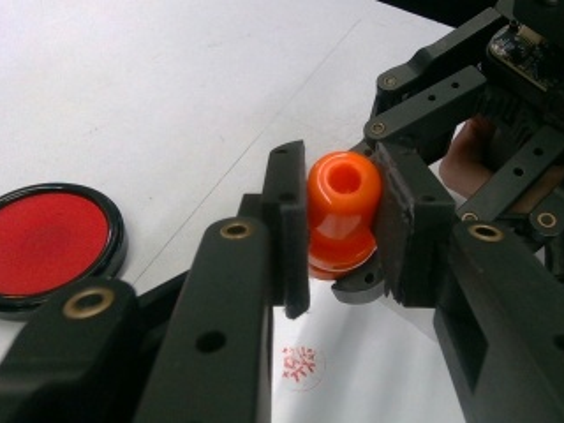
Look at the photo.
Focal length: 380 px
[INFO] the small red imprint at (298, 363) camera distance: 6.8 inches
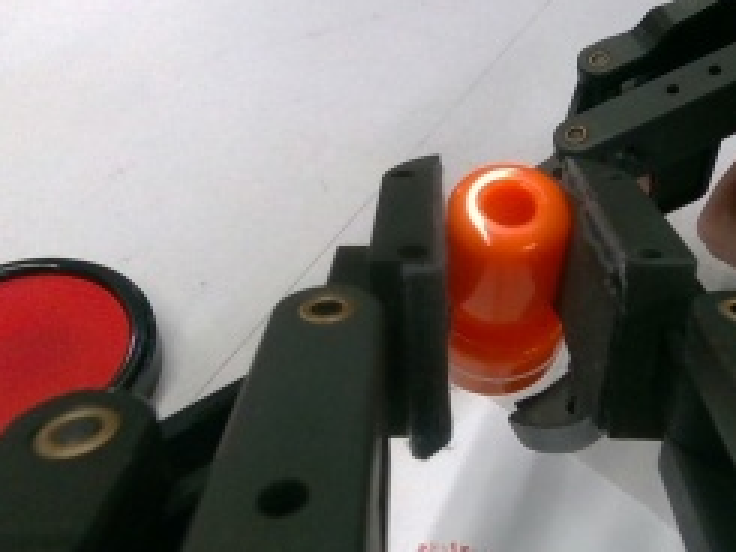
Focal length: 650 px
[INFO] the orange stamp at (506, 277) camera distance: 3.8 inches
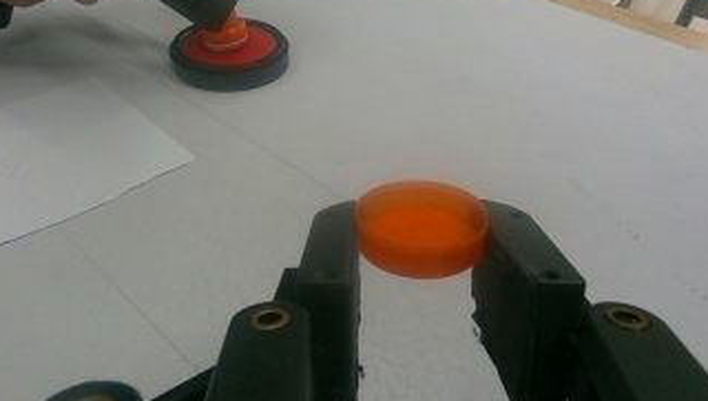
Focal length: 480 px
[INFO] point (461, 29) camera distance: 13.7 inches
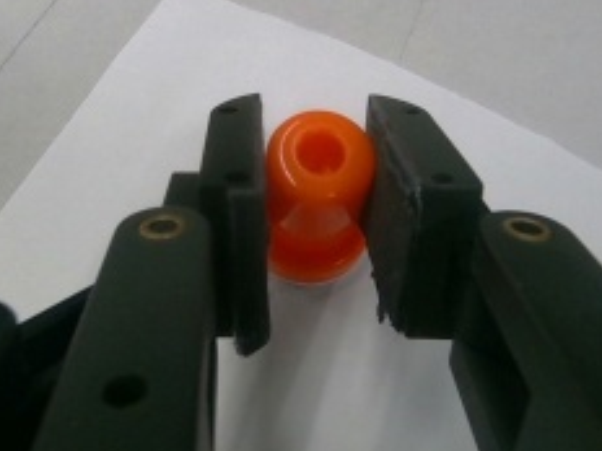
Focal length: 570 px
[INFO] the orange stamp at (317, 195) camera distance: 3.8 inches
